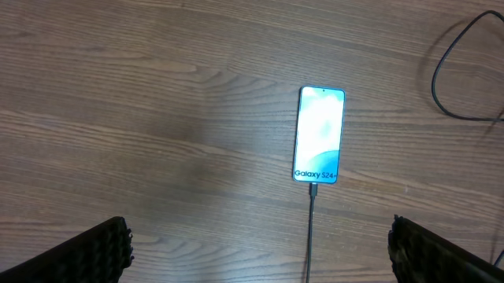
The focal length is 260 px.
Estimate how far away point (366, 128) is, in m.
0.436
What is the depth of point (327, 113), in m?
0.422
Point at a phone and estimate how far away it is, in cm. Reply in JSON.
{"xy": [320, 113], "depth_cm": 42.1}
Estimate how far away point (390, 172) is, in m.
0.441
